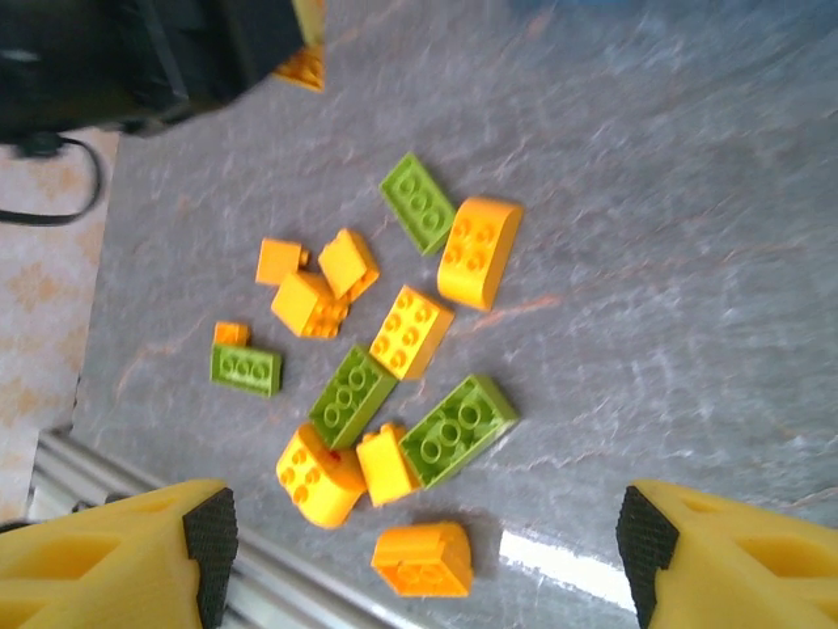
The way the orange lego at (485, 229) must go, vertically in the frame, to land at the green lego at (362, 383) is down.
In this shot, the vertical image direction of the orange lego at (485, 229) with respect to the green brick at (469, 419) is up.
